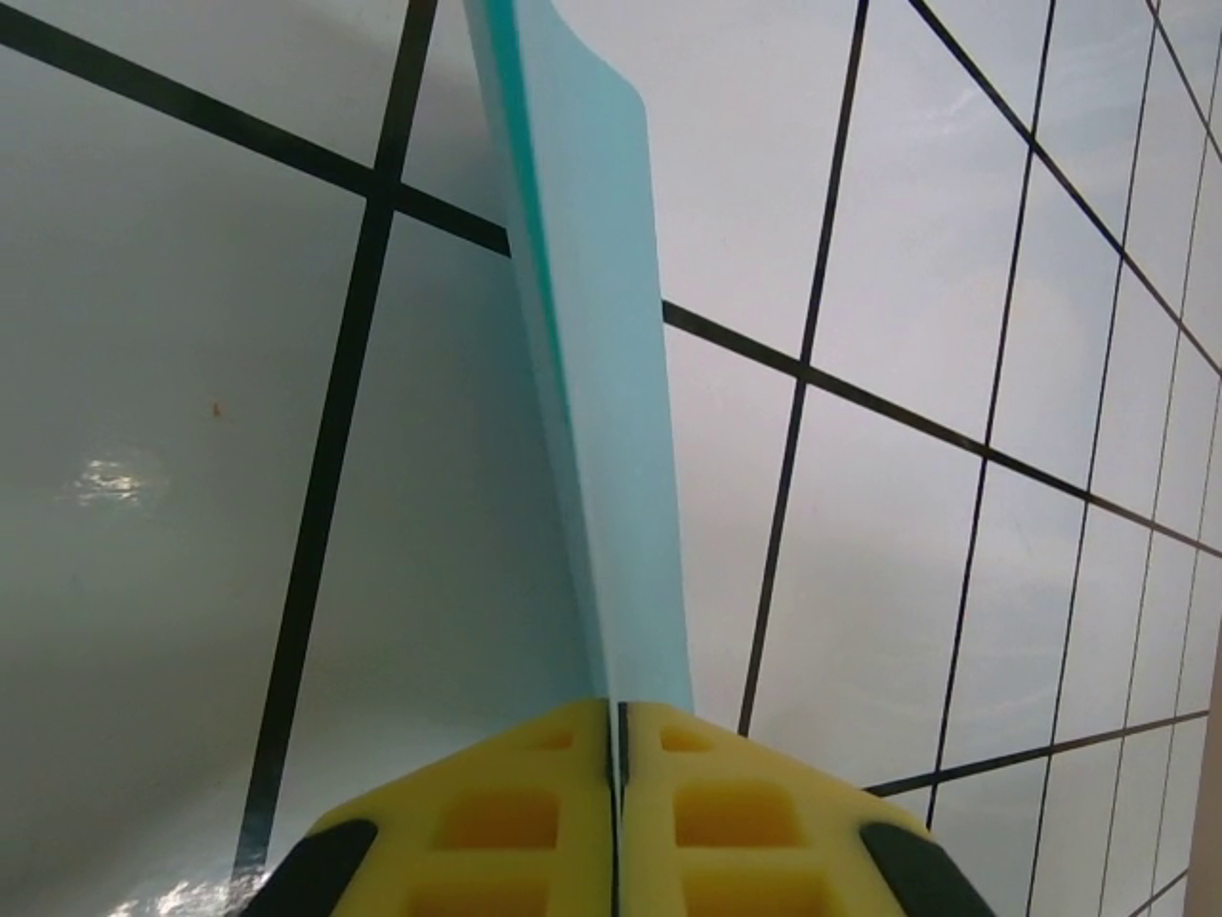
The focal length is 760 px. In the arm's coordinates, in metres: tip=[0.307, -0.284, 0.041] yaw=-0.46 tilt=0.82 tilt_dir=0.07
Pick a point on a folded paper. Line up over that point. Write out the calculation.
Folded paper: at (602, 383)
Going straight down, the gripper lands at: (476, 670)
Error right in the picture ≈ 0.024 m
Error up in the picture ≈ 0.044 m
Picture right, in the arm's axes = (cos(yaw), sin(yaw)) = (cos(-0.46), sin(-0.46)) = (0.896, -0.444)
Picture up, in the arm's axes = (-sin(yaw), cos(yaw)) = (0.444, 0.896)
Move = error right × picture right + error up × picture up = 0.024 × (0.896, -0.444) + 0.044 × (0.444, 0.896) = (0.041, 0.029) m
Target = tip + move = (0.307, -0.284) + (0.041, 0.029) = (0.348, -0.255) m
Distance to move = √(0.041² + 0.029²) = 0.050 m
Lined up to begin with (within 0.02 m)? 0.050 ≥ 0.02, so no
